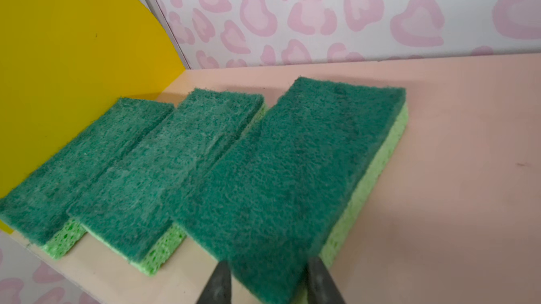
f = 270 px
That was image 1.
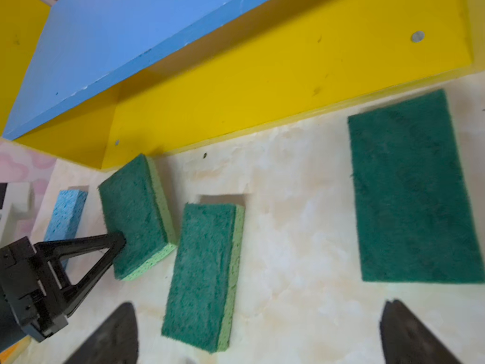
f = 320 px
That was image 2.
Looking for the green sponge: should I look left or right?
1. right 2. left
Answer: 1
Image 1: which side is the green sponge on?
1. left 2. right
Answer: 1
